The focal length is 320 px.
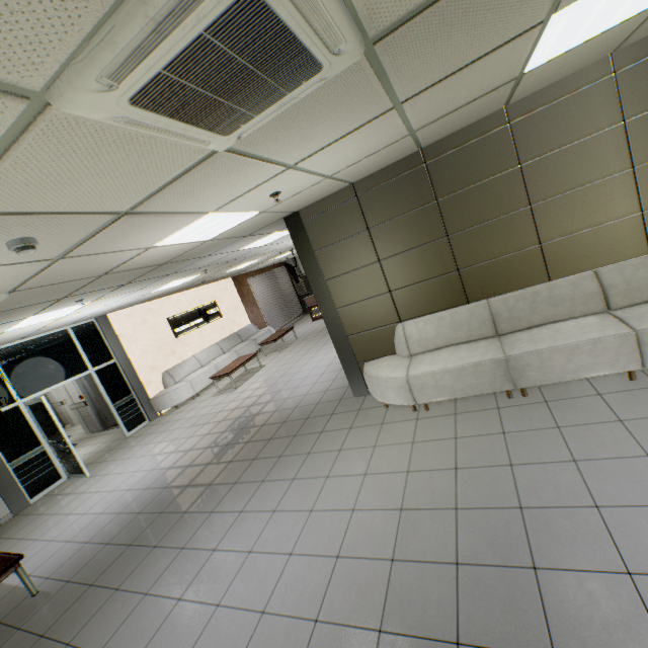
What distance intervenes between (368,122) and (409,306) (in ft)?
9.38

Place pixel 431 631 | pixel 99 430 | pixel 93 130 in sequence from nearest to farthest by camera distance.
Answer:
pixel 93 130
pixel 431 631
pixel 99 430

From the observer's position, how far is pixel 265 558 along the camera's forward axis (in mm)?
3107

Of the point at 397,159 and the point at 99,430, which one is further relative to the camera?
the point at 99,430

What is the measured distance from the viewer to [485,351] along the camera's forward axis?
4102 millimetres

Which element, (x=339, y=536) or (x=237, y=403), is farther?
(x=237, y=403)

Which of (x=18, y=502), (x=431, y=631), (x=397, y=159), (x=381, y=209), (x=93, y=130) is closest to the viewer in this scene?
(x=93, y=130)

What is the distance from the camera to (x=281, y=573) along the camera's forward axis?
288cm

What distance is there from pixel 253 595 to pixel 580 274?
4928mm

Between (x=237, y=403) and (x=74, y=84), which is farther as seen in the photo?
(x=237, y=403)

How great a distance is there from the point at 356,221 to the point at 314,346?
6207 millimetres

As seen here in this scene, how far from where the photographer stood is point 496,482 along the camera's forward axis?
294 cm

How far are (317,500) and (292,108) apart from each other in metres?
3.65

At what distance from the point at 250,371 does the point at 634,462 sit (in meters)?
9.47

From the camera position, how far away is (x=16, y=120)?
1.22 m

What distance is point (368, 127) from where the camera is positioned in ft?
8.85

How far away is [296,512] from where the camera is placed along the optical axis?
11.6ft

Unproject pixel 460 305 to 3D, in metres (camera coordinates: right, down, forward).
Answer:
(1.97, -0.27, 4.68)

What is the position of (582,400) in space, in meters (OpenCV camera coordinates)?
(2.81, 0.83, 3.52)

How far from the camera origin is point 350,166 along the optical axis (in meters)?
3.73

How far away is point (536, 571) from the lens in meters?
2.15

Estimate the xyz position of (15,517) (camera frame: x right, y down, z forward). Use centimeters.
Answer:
(-608, 383, 639)

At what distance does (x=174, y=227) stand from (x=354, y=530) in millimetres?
3472
